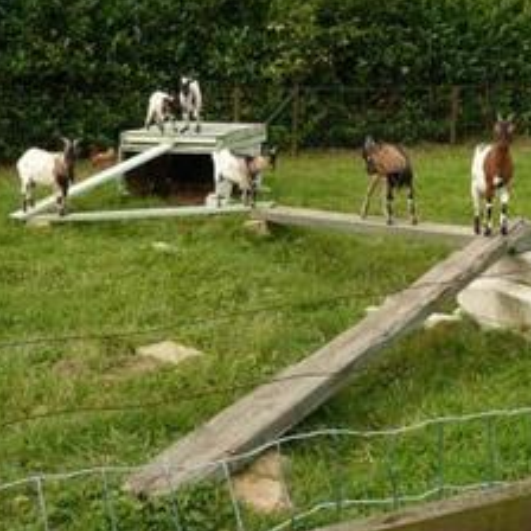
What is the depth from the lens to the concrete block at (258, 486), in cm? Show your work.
Opposite edges: (268, 451), (268, 514)
Real size across the line of sight ≈ 27.4 cm
Size in the image = 514 − 451 = 63 px
Focal length ≈ 900 px
Distance = focal length × real size ÷ size in the image = 900 × 27.4 ÷ 63 = 391.4 cm
